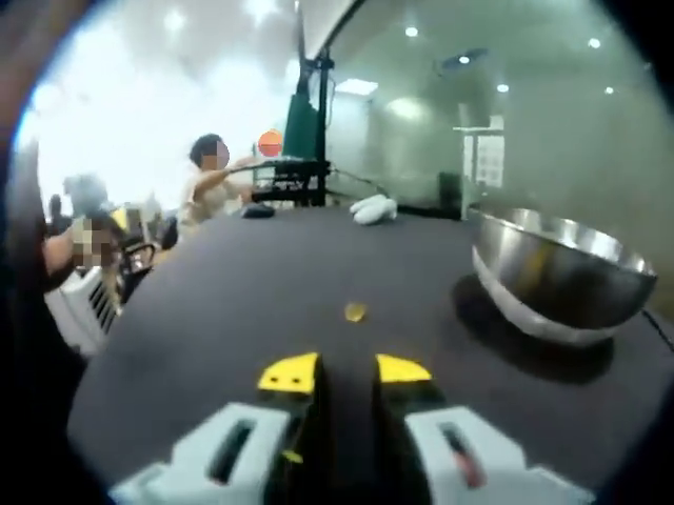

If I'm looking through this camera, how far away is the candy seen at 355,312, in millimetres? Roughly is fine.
178
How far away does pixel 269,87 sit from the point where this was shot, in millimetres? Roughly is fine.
2986
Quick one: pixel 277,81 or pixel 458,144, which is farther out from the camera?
pixel 277,81
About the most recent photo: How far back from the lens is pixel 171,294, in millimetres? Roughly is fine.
185
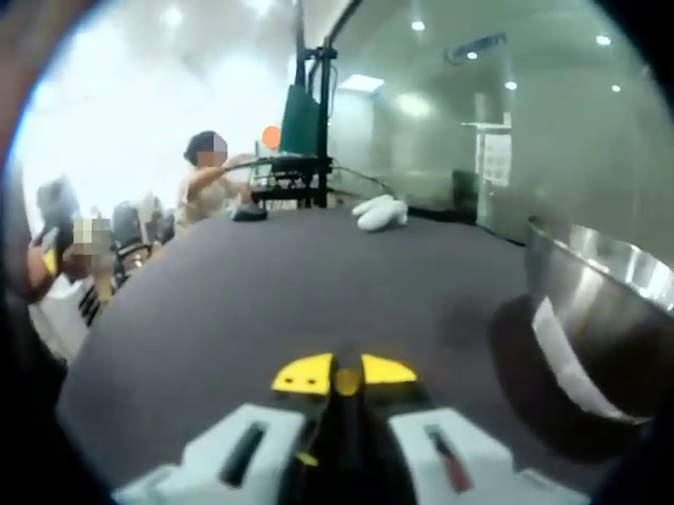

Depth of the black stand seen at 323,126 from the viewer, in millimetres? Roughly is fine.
747
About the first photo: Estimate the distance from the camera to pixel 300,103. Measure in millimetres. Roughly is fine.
688
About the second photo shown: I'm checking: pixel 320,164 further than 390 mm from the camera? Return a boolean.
True
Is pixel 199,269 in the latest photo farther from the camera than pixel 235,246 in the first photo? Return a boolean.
False
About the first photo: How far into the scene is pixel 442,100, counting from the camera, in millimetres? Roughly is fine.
556
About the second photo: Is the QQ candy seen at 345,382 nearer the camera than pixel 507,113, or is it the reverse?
QQ candy seen at 345,382
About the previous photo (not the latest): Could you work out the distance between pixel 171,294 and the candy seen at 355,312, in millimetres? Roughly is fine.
202
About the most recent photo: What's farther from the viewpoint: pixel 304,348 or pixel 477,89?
pixel 477,89
